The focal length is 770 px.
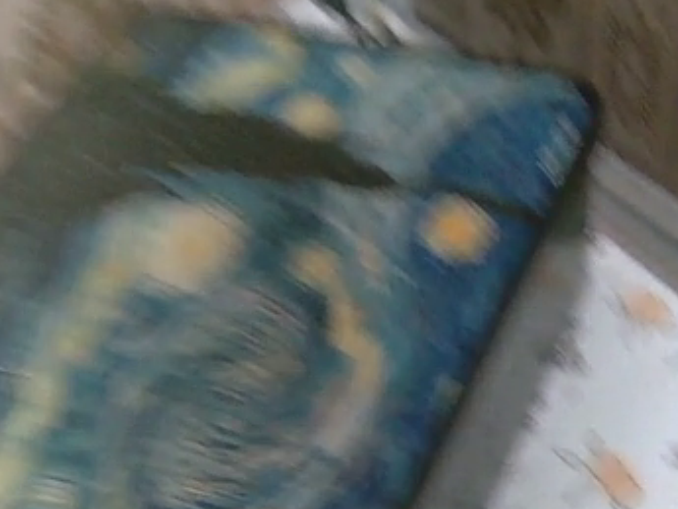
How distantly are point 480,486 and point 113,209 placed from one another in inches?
5.25

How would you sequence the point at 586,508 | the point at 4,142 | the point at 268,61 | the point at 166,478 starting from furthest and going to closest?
the point at 4,142 → the point at 268,61 → the point at 586,508 → the point at 166,478

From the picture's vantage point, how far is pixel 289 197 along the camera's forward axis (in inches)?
8.40

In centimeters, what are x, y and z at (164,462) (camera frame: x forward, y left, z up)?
(17.6, 4.1, -4.9)

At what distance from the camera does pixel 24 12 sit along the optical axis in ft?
1.226

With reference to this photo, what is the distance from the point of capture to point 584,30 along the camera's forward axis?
1.069ft

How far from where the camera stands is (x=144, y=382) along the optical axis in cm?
19.0

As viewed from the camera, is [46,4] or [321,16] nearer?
[46,4]

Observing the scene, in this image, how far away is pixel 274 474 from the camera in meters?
0.168

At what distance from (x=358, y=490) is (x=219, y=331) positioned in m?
0.057

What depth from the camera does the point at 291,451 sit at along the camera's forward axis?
0.557 ft

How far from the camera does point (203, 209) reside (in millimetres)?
219

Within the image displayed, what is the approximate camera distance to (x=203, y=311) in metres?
0.198

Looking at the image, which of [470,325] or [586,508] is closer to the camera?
[470,325]

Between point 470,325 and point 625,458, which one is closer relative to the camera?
point 470,325

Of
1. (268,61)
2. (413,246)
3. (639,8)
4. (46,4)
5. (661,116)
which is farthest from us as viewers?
(46,4)

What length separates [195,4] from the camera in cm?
42.1

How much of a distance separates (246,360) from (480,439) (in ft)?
0.208

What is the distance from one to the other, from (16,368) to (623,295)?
19.7 centimetres

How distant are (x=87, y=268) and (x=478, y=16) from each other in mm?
255

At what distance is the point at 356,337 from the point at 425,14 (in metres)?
0.301

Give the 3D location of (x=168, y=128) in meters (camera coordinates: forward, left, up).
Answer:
(0.243, 0.052, 0.038)

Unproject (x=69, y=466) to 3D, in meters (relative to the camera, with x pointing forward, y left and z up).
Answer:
(0.181, 0.065, -0.051)
